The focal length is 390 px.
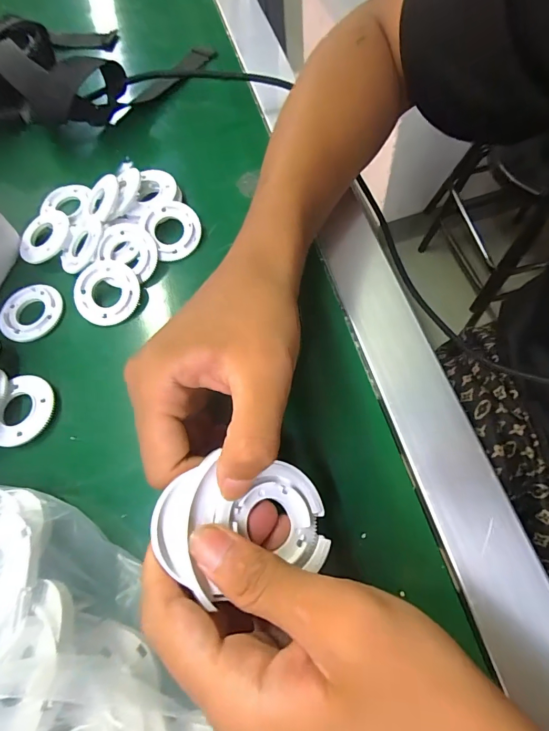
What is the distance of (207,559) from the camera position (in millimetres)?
140

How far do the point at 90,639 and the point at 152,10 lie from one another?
53.3cm

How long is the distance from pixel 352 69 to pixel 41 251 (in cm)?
24.0

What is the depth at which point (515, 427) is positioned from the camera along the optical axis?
1.093 ft

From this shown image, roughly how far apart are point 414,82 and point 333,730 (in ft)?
1.091

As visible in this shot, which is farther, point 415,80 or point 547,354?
point 547,354

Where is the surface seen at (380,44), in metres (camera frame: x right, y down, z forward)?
(0.069, -0.209, 0.253)

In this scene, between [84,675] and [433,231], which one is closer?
[84,675]

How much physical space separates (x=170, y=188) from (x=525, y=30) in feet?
0.731

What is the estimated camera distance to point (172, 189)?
28.7 cm

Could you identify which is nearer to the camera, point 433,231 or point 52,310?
point 52,310

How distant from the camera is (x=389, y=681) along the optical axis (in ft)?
0.352

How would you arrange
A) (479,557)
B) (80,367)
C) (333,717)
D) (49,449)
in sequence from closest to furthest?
(333,717) → (479,557) → (49,449) → (80,367)

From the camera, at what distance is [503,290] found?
1044mm

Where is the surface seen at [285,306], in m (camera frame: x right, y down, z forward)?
(0.005, -0.026, 0.171)

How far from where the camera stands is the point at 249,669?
11.7cm

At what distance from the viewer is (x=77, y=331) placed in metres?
0.258

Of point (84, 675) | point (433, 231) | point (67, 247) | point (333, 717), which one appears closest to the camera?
point (333, 717)

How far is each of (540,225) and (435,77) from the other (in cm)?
77.4

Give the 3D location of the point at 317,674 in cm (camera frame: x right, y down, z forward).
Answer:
(1.3, 9.0, 11.4)

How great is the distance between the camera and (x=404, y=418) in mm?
211

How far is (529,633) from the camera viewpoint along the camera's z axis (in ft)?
0.578

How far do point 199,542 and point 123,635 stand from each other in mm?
84
